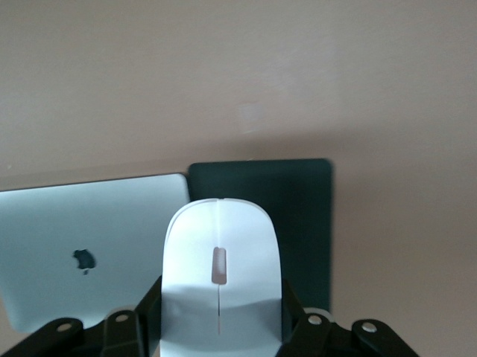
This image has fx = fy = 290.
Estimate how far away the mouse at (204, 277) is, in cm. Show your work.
Real size ≈ 5.8 cm
Endpoints: (162, 277), (280, 277)
Apparent size = 280 - 162 = 118 px
Depth = focal length · real size / apparent size = 290 · 5.8 / 118 = 14.3 cm
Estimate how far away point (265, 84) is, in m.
0.296
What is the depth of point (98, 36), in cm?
30.6
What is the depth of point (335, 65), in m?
0.282
